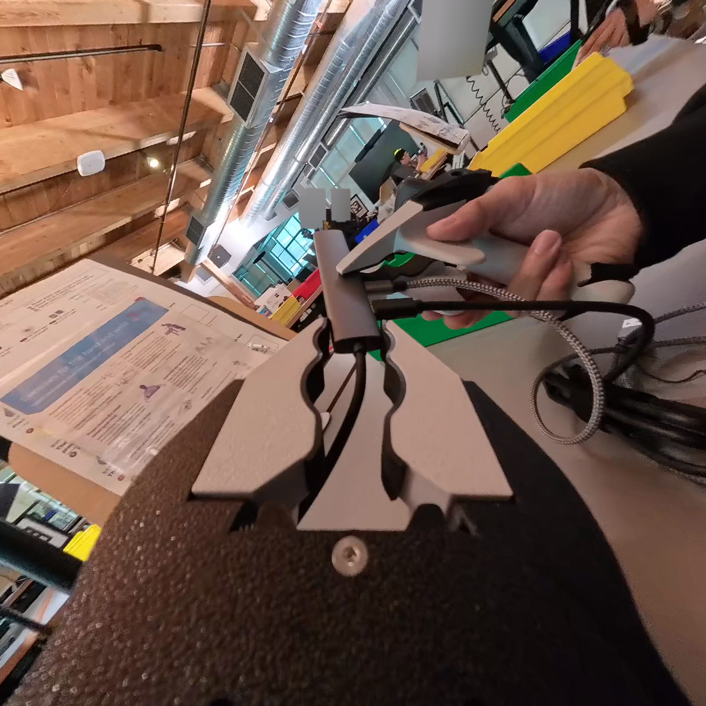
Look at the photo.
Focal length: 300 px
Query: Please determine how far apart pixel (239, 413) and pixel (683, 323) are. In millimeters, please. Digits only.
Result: 278
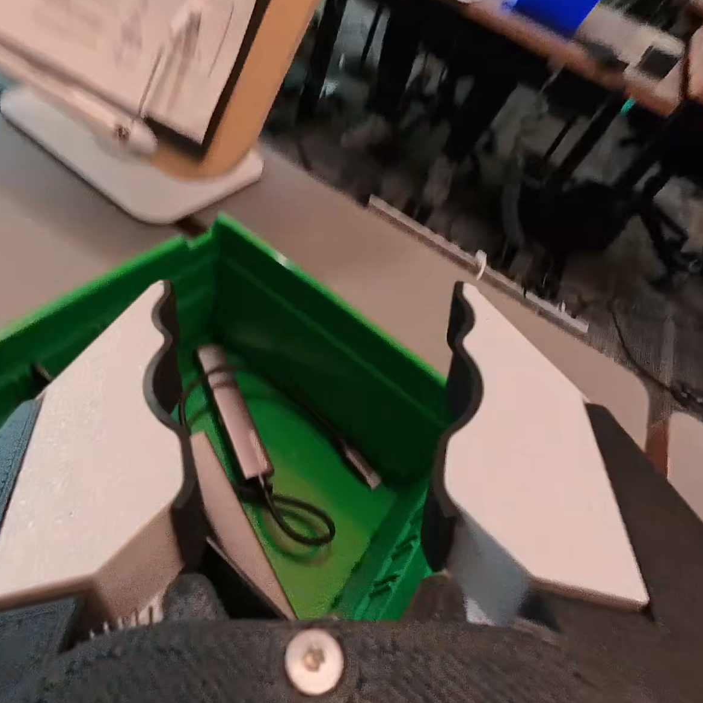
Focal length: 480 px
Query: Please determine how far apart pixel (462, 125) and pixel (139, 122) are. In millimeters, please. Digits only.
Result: 1802
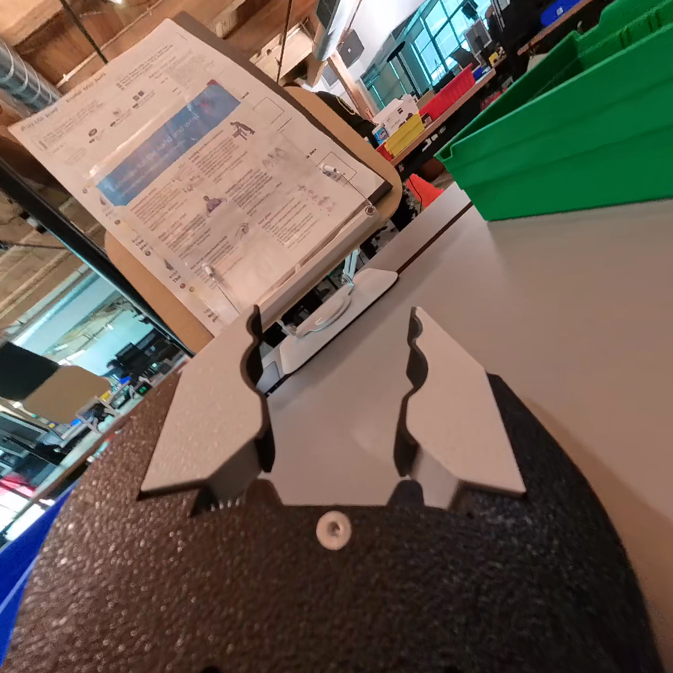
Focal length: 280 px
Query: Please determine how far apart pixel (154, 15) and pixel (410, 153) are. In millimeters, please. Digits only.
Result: 3597
